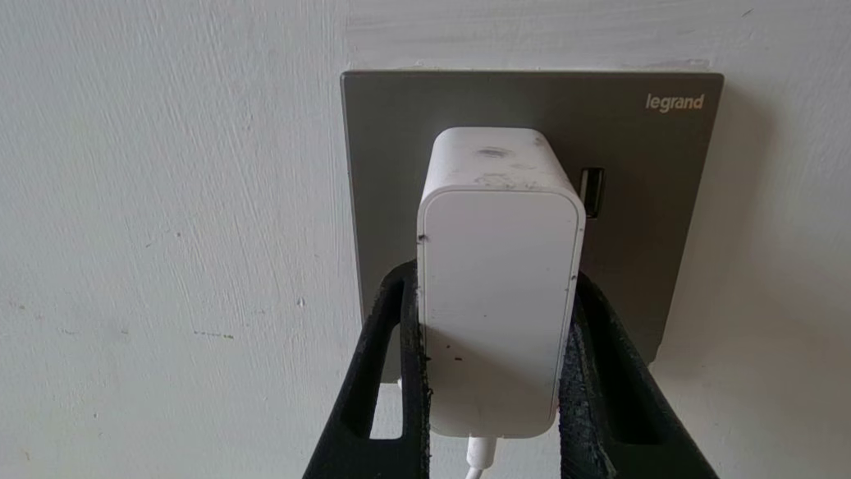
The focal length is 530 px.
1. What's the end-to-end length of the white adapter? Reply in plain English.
It comes to about 2.7 in.
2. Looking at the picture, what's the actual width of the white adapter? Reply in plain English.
1.2 in, roughly.
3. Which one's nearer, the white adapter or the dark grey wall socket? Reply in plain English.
The white adapter is closer to the camera.
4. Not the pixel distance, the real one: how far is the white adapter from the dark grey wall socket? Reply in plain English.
The distance is about 2.3 in.
